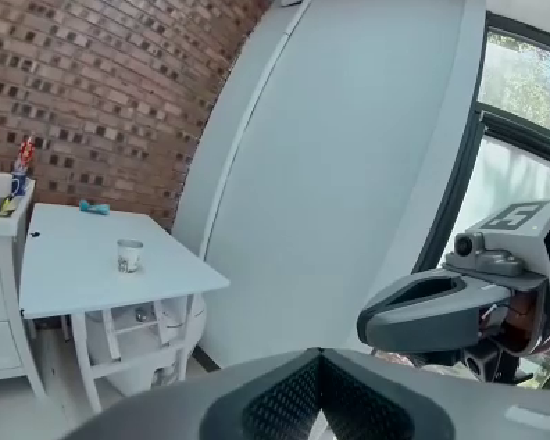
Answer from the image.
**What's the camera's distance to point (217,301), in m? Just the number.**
1.077

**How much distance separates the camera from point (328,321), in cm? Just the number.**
71.2

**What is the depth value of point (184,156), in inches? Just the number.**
52.4

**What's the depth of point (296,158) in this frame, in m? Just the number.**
0.897

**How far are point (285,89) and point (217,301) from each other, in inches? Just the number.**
45.3

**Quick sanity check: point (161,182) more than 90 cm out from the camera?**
yes

